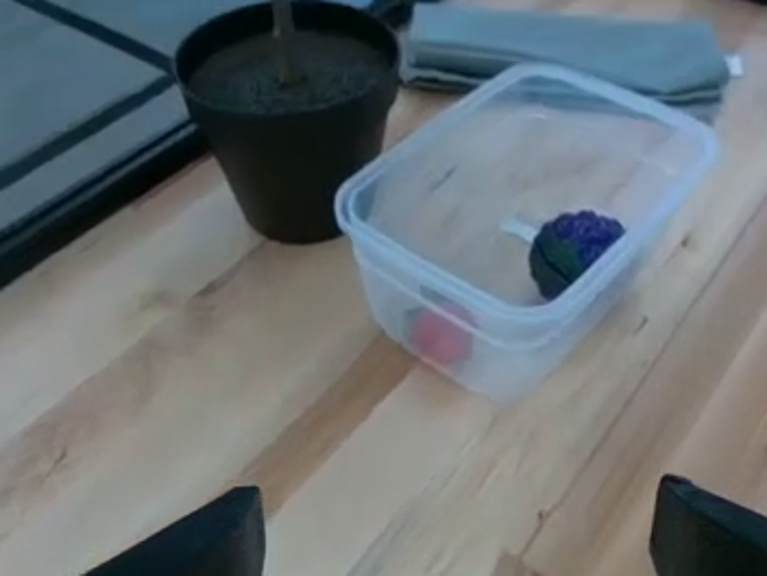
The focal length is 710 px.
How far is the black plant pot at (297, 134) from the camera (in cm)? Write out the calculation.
True span ≈ 9.7 cm
Opposite edges: (197, 123), (384, 123)
Apparent span = 384 - 197 = 187 px
Depth = focal length · true span / apparent span = 710 · 9.7 / 187 = 36.8 cm
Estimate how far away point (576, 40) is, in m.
0.539
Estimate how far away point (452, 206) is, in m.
0.445
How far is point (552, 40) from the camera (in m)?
0.535
